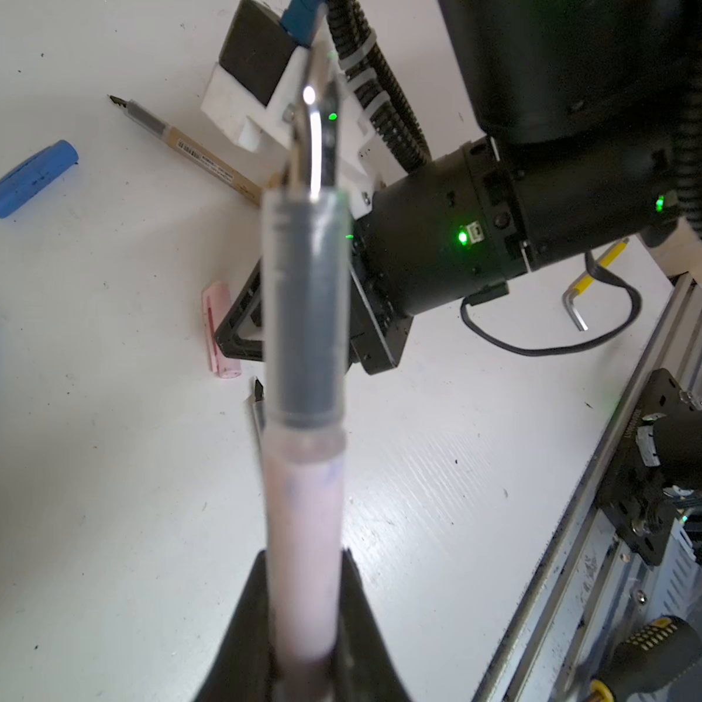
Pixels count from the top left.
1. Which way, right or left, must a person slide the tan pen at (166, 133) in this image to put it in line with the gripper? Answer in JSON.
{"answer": "right"}
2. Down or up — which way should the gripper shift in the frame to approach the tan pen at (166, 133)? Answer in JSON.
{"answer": "up"}
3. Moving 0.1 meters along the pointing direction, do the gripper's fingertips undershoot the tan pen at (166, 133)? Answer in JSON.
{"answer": true}
